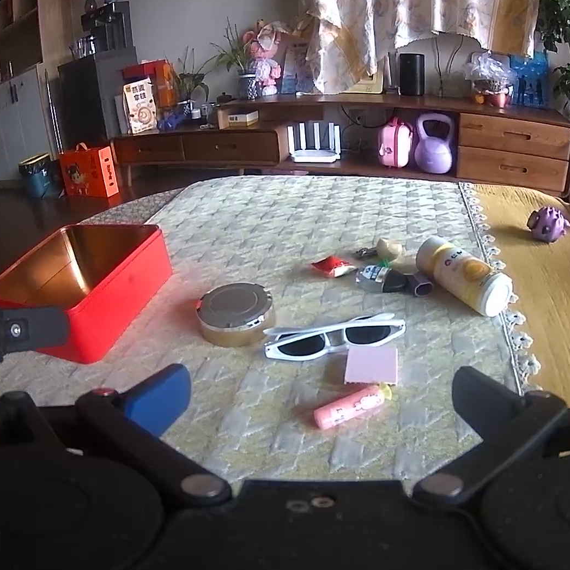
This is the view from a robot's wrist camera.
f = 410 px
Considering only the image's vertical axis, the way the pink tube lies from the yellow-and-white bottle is down.
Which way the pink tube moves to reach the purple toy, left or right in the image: right.
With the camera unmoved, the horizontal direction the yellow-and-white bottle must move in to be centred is left.
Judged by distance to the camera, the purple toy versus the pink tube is farther.
